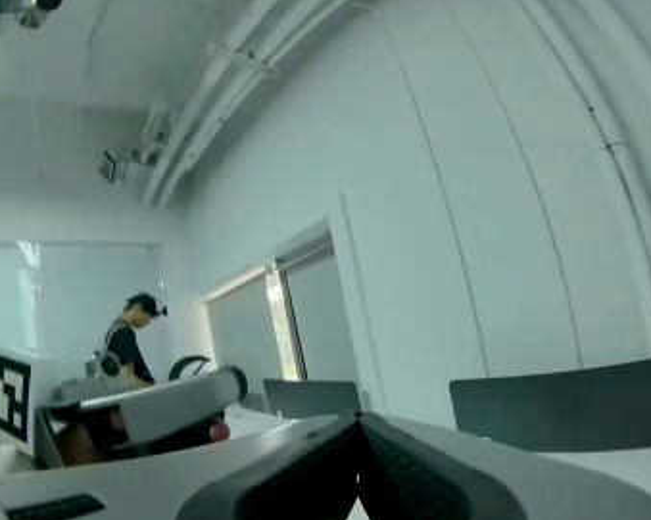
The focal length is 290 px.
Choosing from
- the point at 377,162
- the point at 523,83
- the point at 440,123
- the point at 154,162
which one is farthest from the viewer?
the point at 154,162

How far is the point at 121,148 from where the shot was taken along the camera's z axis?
2.501 m

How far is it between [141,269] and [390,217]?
2.619 metres

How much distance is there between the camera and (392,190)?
1156 mm

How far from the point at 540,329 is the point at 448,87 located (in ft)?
3.096

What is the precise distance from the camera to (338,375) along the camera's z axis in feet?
5.339

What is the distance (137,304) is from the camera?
6.281ft

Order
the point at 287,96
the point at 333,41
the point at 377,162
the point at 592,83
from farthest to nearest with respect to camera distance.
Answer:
1. the point at 287,96
2. the point at 333,41
3. the point at 377,162
4. the point at 592,83

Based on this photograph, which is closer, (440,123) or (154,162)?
(440,123)

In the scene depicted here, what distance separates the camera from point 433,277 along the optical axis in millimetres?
1019

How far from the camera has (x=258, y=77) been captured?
1626 millimetres

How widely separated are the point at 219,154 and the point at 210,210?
495 millimetres

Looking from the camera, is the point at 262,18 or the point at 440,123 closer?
the point at 440,123

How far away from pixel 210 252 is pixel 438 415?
2193mm

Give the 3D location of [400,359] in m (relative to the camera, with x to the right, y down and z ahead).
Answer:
(0.300, 0.407, 1.109)

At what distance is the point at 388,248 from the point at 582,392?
84.2cm

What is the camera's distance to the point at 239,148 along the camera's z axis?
85.18 inches

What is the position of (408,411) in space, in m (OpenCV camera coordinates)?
(0.330, 0.625, 1.070)

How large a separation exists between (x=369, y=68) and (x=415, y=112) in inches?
15.91

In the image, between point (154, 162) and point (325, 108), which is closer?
point (325, 108)

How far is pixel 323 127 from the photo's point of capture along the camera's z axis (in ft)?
4.835

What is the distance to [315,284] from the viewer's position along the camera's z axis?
177.3 centimetres

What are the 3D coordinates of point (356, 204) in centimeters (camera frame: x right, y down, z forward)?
(13.7, -25.3, 129.5)
